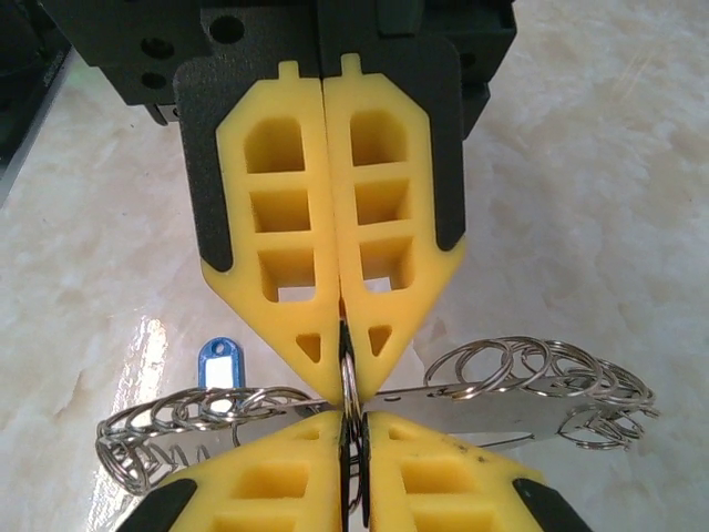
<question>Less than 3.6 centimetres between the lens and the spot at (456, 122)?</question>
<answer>Nope</answer>
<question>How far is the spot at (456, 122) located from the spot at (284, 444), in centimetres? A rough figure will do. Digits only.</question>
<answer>7</answer>
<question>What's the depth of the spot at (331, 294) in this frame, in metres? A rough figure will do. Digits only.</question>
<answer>0.08</answer>
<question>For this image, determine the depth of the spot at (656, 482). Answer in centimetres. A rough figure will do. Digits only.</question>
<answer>21</answer>
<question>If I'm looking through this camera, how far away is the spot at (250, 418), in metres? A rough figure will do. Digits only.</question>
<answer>0.11</answer>
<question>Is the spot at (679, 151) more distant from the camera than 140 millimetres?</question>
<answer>Yep</answer>
